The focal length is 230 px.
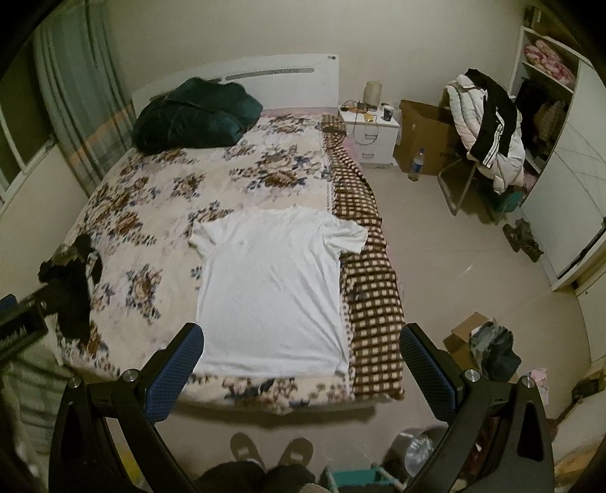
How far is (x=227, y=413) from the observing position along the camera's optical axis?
2.733ft

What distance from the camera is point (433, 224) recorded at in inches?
58.13

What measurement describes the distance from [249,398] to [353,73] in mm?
2062

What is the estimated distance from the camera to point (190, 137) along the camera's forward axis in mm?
1153

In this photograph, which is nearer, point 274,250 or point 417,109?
point 274,250

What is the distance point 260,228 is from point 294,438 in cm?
88.8

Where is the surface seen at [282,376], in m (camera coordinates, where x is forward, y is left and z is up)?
(0.568, 0.051, -0.319)

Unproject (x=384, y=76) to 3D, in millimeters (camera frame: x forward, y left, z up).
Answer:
(1363, -672, 1450)

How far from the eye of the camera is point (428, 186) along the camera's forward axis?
1.711 m

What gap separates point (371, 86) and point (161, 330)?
2.045 metres

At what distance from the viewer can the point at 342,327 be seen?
618mm

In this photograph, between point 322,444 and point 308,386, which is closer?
point 308,386

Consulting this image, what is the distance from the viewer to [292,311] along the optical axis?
64.6 cm

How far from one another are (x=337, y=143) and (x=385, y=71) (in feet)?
3.216

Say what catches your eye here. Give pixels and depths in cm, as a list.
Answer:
- checked blanket (372, 300): 65.6 cm

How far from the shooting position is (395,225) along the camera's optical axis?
1475 mm

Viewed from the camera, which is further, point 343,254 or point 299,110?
point 299,110

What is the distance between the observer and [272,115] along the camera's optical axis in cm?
146.9
